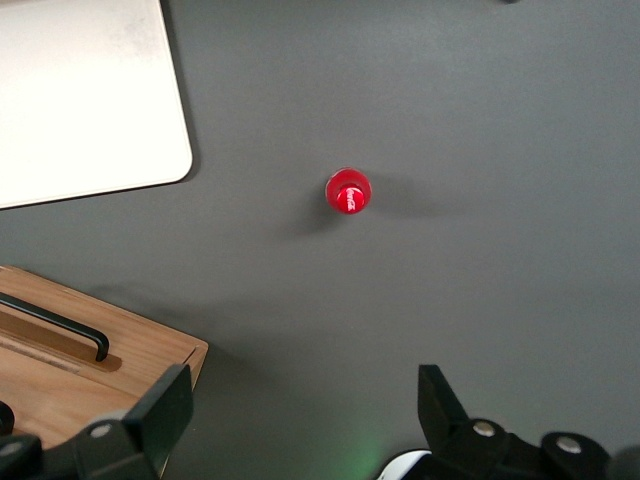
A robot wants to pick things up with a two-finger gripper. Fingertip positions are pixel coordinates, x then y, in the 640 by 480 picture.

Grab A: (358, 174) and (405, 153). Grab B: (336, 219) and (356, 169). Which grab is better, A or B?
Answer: B

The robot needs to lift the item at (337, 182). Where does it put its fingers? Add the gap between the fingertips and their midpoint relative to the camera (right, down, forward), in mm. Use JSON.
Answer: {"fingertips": [[325, 204], [371, 181]], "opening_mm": 52, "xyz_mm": [25, -49, 399]}

